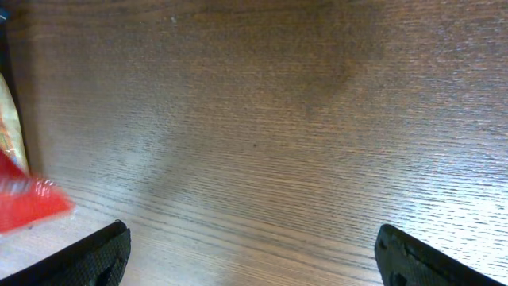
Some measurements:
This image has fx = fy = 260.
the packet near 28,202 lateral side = left
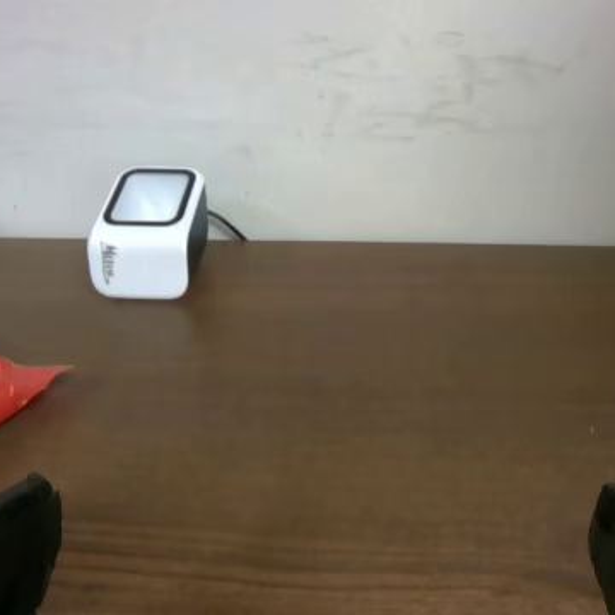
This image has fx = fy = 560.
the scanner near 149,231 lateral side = left
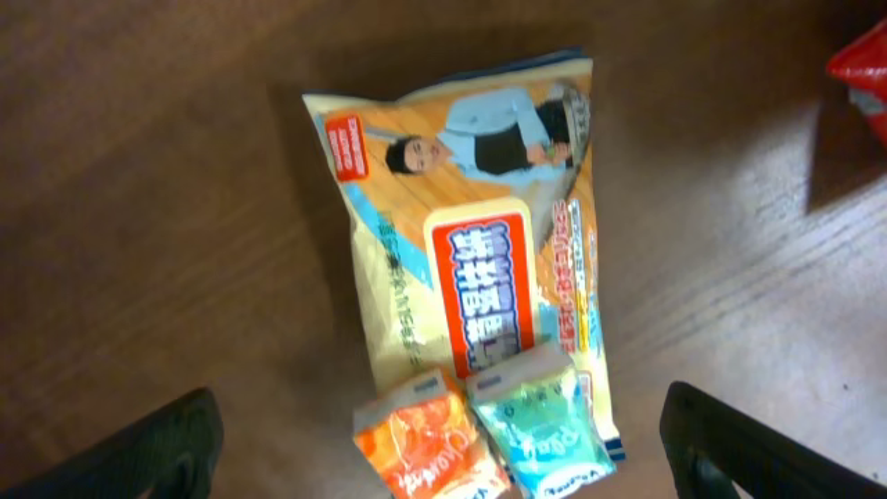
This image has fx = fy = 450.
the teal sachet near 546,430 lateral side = right
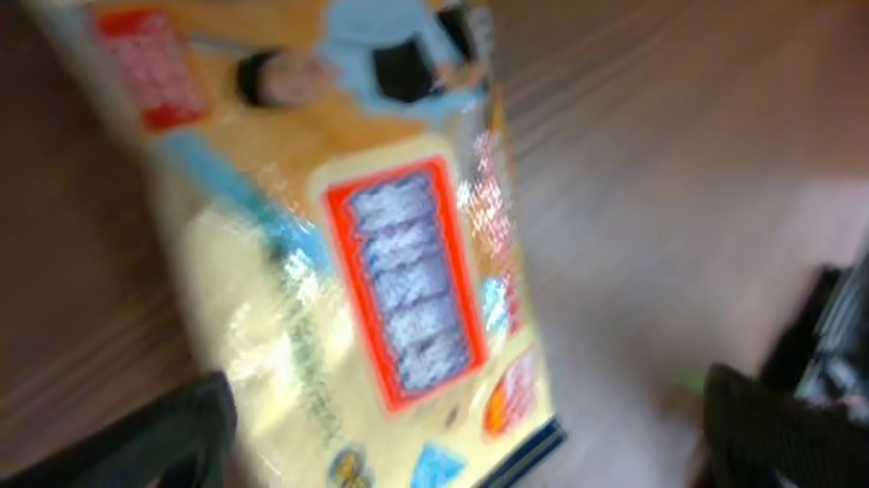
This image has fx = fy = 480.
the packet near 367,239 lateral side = left
